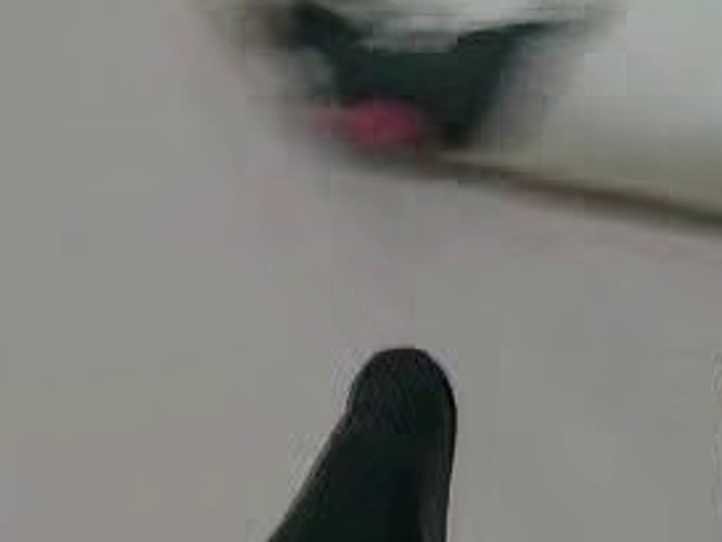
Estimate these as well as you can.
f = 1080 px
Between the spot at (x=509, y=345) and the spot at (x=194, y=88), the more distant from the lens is the spot at (x=194, y=88).
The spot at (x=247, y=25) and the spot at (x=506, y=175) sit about 5.9 inches from each other.
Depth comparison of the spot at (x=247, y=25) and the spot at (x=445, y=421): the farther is the spot at (x=247, y=25).
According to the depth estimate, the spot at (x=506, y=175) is 19.6 inches from the camera.
